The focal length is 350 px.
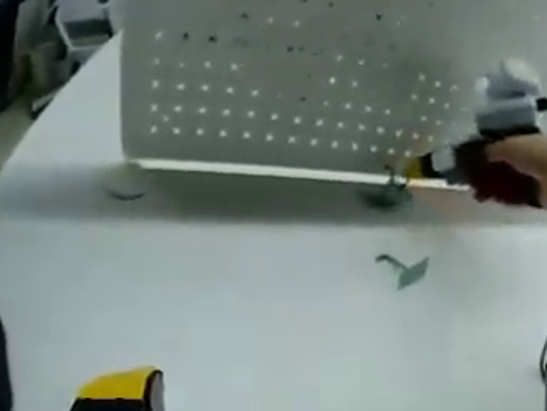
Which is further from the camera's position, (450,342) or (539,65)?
(539,65)

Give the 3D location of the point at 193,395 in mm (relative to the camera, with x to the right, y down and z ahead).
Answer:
(-62, 129, 217)

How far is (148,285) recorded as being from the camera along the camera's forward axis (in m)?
0.28

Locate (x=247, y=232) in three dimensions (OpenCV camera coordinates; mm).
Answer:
(-25, 26, 343)

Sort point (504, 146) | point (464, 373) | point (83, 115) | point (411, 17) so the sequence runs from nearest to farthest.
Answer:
point (464, 373) < point (504, 146) < point (411, 17) < point (83, 115)

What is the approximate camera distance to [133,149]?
373mm

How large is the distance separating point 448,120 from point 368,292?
0.25 m

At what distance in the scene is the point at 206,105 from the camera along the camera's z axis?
1.151 ft

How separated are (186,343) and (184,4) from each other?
0.28 metres

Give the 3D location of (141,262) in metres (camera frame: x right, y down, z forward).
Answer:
(-0.118, 0.049, 0.294)

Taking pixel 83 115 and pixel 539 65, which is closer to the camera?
pixel 539 65

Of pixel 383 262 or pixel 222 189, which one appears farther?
pixel 222 189

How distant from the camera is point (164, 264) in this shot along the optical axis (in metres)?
0.30

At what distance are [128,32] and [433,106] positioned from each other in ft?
1.14

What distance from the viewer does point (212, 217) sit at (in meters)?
0.35

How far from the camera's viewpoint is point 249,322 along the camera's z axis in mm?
270

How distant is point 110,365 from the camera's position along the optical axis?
8.67 inches

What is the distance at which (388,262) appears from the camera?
0.34 meters

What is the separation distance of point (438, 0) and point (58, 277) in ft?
1.46

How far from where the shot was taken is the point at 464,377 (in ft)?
0.81

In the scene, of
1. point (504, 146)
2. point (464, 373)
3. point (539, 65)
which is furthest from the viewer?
point (539, 65)

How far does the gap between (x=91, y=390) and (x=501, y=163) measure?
352 mm

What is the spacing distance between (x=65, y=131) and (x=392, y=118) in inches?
16.93
